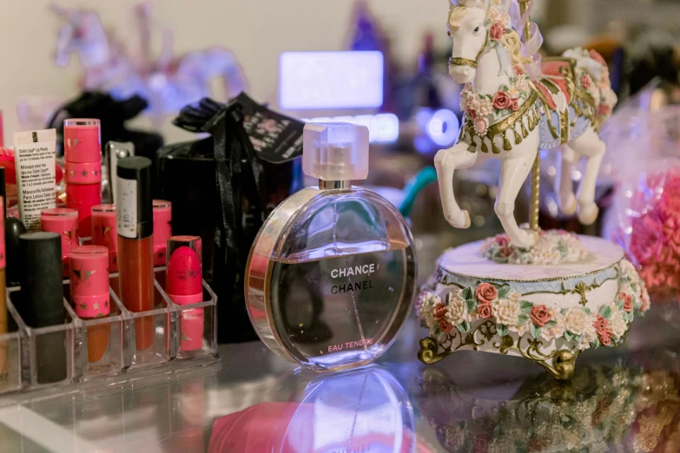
Quick check: width of the pink lipstick tube @ (82, 168) (centimeters)? No need to be exact. -> 2
What does the floral music box base @ (531, 301) measure lengthwise (centimeters)? No need to be exact. -> 12
Could you tell me whether the perfume bottle @ (332, 262) would fit into a gap 6 cm wide? True or false? -> False.
Need the black makeup bag @ (228, 191)'s length. (Unit: centimeters) No need to be exact. -> 15
